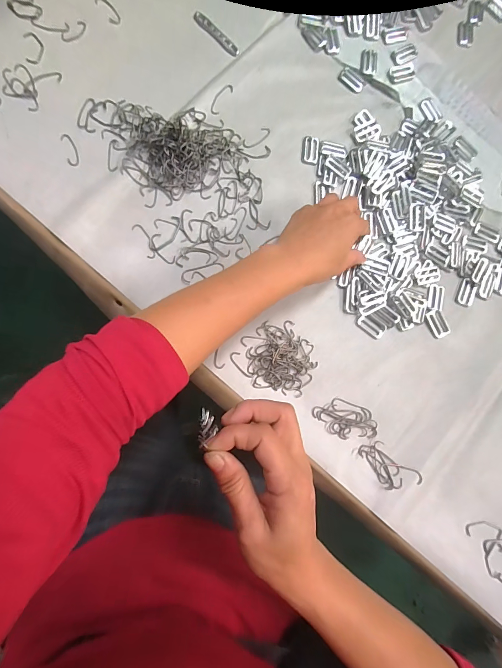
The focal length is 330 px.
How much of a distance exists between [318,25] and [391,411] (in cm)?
48.4

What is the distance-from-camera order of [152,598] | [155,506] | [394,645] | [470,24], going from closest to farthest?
[394,645] → [152,598] → [155,506] → [470,24]

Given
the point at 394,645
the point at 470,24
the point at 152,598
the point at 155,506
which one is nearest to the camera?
the point at 394,645

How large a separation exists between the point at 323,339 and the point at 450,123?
32.6 centimetres

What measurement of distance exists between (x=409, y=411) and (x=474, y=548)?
172mm

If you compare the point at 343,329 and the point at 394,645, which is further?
the point at 343,329

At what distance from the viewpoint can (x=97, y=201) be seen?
35.5 cm

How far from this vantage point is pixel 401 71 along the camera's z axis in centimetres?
41.6

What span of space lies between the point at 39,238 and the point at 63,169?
0.08m

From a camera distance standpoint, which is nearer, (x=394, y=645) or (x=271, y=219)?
(x=394, y=645)

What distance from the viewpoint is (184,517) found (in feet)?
1.13

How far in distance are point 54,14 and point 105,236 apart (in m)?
0.27

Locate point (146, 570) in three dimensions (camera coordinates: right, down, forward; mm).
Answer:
(-96, 218, 301)

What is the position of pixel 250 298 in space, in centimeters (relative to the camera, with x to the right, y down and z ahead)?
(0.0, -2.8, 26.2)

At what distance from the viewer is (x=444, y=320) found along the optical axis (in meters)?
0.39

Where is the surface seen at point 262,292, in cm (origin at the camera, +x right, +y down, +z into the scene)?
(0.9, -3.4, 26.5)

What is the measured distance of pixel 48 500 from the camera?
0.16m

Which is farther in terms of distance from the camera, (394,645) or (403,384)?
(403,384)

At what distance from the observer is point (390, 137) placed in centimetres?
40.5

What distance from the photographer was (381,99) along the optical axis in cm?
41.1

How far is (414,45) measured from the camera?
16.77 inches

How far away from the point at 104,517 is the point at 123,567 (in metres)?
0.06

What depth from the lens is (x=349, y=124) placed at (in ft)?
1.32
